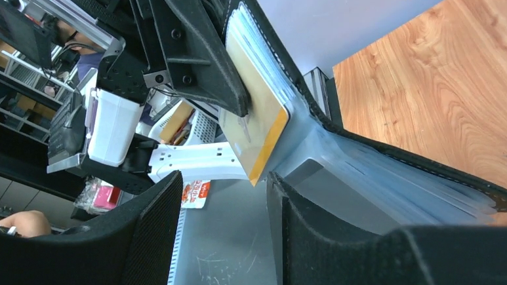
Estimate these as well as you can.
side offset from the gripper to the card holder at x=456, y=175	right 89 millimetres
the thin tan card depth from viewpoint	149 millimetres
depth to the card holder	105 millimetres
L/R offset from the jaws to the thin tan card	right 15 millimetres
